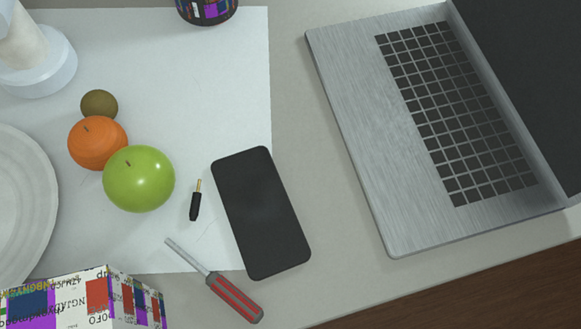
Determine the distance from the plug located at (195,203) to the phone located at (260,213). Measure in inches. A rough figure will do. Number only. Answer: 3
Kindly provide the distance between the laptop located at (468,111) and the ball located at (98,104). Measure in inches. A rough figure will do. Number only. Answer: 18
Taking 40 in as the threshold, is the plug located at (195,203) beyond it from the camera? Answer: No.
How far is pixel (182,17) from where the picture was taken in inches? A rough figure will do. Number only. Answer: 23
